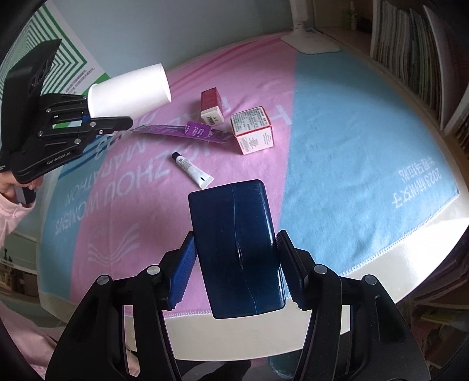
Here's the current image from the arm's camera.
Question: Suppose a fan blew on the towel at pixel column 337, row 141 from the side that faces away from the centre of the picture. Which way would it get pushed, right or left?
Answer: left

Question: Hit the towel at pixel column 337, row 141 sideways toward the farthest side edge of the frame. Which way is that, right or left?
Answer: left

